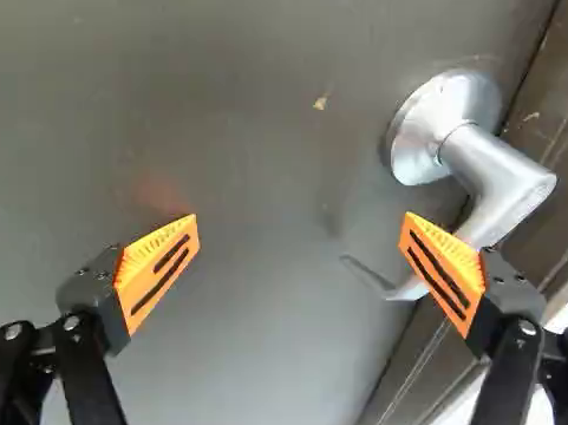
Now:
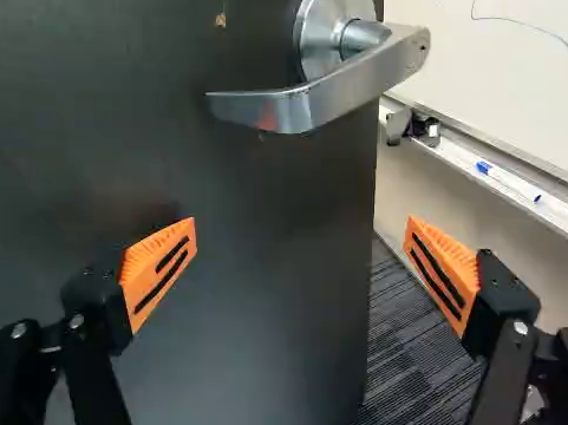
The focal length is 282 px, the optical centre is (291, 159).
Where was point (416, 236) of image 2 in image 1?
on the gripper
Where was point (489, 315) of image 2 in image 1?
on the gripper
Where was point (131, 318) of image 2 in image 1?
on the gripper
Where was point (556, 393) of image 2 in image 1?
on the gripper
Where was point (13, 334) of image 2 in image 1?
on the gripper
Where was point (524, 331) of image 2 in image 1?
on the gripper
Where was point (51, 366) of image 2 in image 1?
on the gripper
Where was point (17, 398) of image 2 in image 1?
on the gripper
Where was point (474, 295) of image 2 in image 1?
on the gripper
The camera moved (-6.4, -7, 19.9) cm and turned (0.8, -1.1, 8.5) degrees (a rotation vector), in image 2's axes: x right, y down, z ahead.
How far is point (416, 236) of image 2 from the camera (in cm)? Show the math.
Match in image 1: it moves with the camera, so can't triangulate
Depth by eye ≈ 16.9 cm
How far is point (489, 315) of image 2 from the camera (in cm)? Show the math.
Match in image 1: it moves with the camera, so can't triangulate
Depth by eye ≈ 10.9 cm
